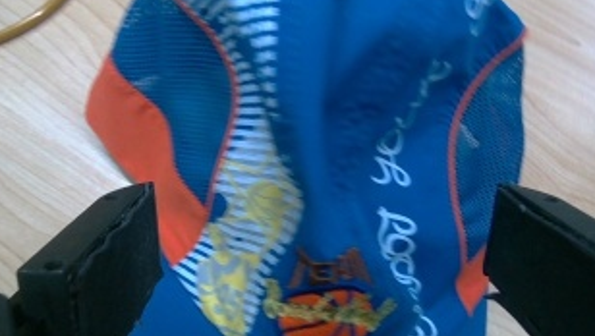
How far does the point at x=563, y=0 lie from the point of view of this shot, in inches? about 11.3 in
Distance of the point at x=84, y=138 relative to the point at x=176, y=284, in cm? about 9.1 cm
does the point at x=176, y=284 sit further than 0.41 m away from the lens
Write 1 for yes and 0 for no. 0
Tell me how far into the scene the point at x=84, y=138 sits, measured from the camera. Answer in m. about 0.205 m
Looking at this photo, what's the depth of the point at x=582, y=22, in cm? about 28.2 cm
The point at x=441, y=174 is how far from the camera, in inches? about 5.9 in
